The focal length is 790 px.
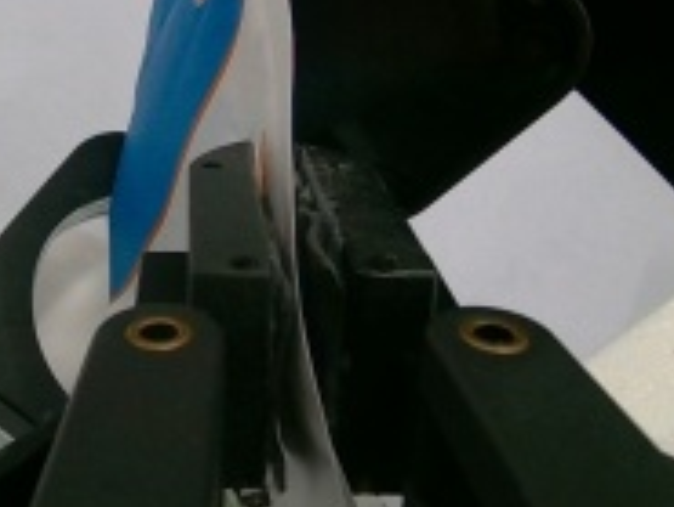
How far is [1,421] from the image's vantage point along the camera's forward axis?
0.488 ft

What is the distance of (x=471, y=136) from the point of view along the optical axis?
0.593ft

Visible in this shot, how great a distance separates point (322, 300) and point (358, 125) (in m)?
0.10

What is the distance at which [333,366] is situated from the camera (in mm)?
90

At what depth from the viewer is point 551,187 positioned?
424 mm

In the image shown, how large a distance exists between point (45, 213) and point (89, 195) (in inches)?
0.45

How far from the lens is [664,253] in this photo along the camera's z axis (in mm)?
459

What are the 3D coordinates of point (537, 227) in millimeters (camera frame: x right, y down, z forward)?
(94, -13, 404)

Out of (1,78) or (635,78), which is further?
(635,78)

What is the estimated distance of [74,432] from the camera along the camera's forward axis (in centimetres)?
6.0

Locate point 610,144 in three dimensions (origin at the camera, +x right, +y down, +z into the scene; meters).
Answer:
(0.151, -0.063, 0.475)

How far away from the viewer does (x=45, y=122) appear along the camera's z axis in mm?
263

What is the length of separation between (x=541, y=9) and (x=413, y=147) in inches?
1.57

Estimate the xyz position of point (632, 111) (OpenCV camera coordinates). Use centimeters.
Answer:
(22.2, -11.0, 64.6)

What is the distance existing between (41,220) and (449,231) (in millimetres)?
232

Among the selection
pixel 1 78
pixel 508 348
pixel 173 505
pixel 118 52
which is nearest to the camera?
pixel 173 505

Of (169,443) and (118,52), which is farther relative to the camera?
(118,52)

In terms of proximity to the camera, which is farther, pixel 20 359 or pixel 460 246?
pixel 460 246

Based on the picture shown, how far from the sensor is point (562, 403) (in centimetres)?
7.0

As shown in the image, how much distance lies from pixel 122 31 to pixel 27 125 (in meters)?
0.06

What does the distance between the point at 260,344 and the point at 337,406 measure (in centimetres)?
1.2

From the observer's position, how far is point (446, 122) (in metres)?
0.18

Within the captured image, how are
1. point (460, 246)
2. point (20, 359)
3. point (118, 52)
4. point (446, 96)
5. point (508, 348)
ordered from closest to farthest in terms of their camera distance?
point (508, 348), point (20, 359), point (446, 96), point (118, 52), point (460, 246)
